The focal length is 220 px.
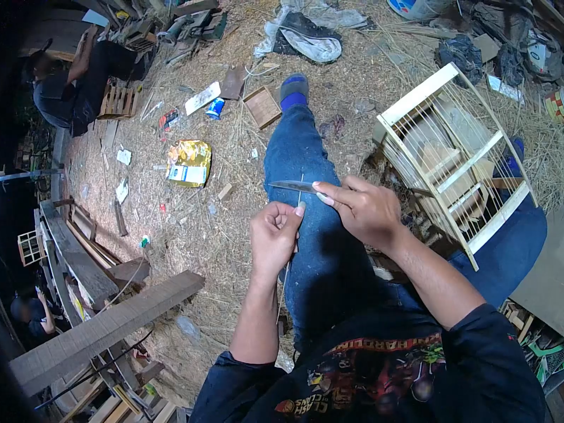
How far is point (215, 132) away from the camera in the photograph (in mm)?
926

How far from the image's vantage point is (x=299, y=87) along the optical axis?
71.7cm

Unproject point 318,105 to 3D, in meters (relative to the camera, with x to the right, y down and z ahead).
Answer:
(0.133, -0.415, 0.768)

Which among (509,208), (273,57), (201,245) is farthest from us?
(201,245)

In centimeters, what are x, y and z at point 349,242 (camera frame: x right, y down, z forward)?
(13.1, 6.1, 40.3)

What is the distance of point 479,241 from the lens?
27.2cm

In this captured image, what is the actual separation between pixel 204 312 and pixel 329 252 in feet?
3.042

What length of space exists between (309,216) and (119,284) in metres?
1.097

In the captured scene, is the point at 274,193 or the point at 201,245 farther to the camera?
the point at 201,245

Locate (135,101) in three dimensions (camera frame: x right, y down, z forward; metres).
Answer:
(-1.058, -0.767, 1.126)

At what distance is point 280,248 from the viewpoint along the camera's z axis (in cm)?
32.1

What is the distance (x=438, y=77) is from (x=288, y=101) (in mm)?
534

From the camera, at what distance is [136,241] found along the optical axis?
119.1 centimetres

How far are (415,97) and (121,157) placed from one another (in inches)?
65.62

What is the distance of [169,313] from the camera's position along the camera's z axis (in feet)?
3.739

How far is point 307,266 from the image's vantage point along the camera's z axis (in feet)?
1.230

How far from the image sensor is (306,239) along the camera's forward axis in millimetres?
366

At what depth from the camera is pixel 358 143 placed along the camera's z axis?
2.432ft

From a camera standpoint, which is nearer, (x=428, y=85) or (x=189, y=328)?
(x=428, y=85)

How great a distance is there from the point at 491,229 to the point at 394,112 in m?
0.286

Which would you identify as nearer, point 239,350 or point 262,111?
point 239,350

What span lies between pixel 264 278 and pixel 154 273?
1110 millimetres

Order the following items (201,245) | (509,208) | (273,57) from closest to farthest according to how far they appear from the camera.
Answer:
(509,208) < (273,57) < (201,245)
